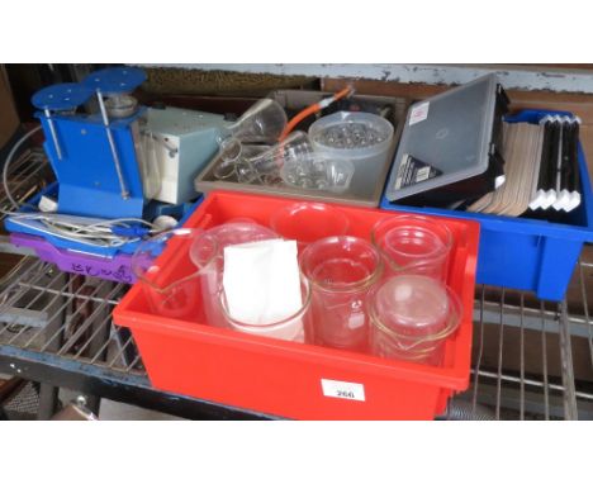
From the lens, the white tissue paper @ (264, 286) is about 35.1 in away.
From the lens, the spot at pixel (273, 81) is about 50.6 in away.
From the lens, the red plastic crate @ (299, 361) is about 33.5 in away.
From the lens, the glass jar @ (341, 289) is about 35.2 in away.
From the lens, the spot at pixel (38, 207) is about 44.6 in away.
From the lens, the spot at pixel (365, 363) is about 32.1 in away.
